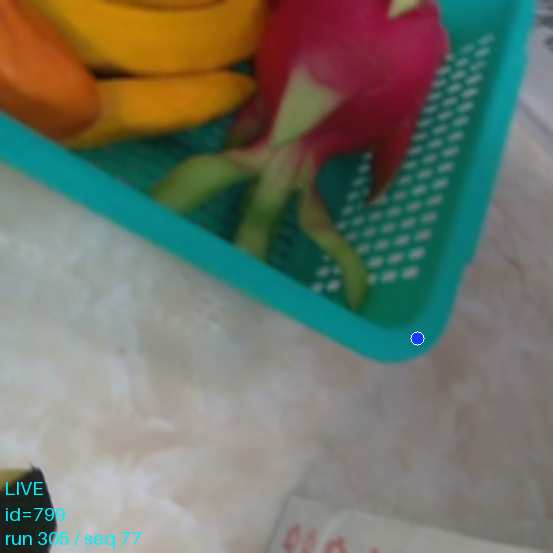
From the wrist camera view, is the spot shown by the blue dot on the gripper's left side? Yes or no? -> no
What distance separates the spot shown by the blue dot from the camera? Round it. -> about 0.24 metres
